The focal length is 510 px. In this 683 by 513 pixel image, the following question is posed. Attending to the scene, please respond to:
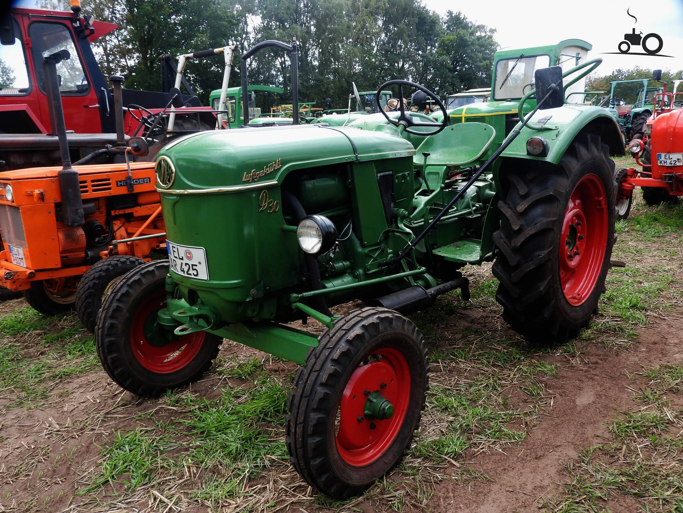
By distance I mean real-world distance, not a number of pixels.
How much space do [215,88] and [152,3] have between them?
148 inches

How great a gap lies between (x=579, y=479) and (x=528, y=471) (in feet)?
0.64

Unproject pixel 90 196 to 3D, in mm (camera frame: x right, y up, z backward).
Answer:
(-1901, 451, -3830)

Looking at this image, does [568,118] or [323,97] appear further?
[323,97]

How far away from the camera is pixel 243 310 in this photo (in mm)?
2203

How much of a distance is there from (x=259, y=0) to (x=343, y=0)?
211 inches

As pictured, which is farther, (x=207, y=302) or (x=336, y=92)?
(x=336, y=92)

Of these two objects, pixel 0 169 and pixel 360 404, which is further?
pixel 0 169

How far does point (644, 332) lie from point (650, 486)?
161cm

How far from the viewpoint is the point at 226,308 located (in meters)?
2.18

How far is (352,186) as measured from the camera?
249 centimetres

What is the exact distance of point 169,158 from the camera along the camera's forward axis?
84.0 inches

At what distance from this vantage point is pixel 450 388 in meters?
2.78

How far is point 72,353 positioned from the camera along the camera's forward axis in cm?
346

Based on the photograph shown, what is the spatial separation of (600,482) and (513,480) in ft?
1.10

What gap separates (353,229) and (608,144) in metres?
2.21

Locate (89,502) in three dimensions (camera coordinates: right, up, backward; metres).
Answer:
(-1.02, -1.00, -2.05)

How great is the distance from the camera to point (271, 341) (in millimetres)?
2256

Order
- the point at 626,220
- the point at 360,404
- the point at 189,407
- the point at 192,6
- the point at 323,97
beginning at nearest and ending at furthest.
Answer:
the point at 360,404 < the point at 189,407 < the point at 626,220 < the point at 192,6 < the point at 323,97

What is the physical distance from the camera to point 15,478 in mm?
2227

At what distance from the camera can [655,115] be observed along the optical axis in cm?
952

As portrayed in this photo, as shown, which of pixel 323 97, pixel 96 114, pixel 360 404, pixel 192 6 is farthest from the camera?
pixel 323 97

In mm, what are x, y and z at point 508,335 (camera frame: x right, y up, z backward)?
(1131, -531, -3430)
